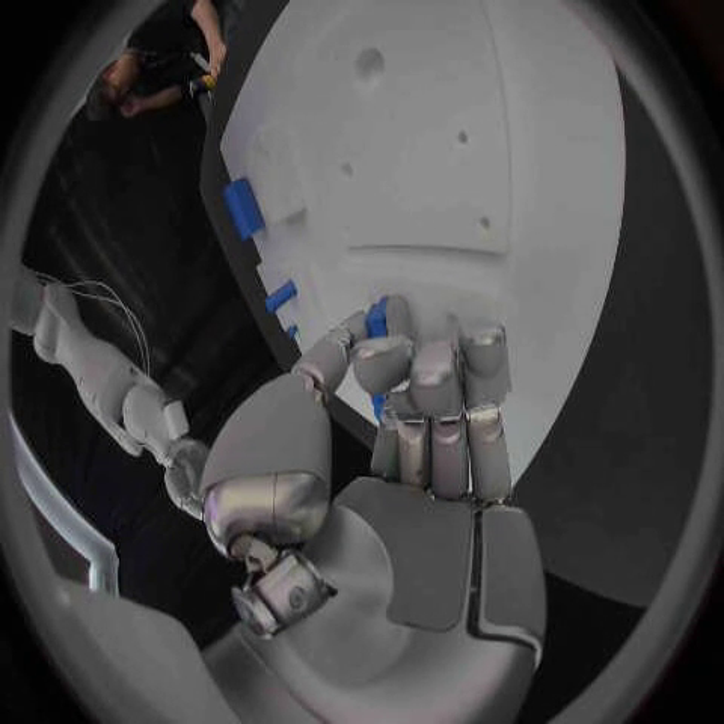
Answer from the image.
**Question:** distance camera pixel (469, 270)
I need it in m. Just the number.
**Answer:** 0.096

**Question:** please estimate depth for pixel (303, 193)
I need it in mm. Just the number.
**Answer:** 148

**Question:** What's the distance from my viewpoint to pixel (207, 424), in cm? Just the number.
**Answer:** 112.6

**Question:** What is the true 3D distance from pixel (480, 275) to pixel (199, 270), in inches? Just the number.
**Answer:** 44.7

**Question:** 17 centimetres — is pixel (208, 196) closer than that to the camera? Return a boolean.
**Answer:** False

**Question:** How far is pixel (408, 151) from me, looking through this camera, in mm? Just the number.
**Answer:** 77

